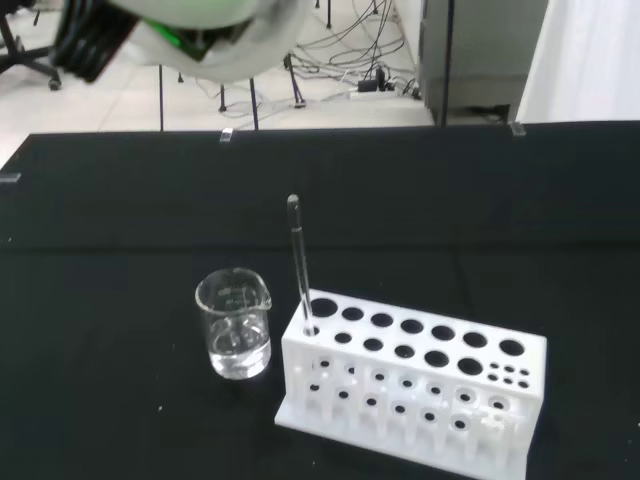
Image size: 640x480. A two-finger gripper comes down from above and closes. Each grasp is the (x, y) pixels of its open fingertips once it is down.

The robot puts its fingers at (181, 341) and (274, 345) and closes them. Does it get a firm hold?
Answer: No

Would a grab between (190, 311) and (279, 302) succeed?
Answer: Yes

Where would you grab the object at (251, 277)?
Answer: [[189, 318], [278, 302]]

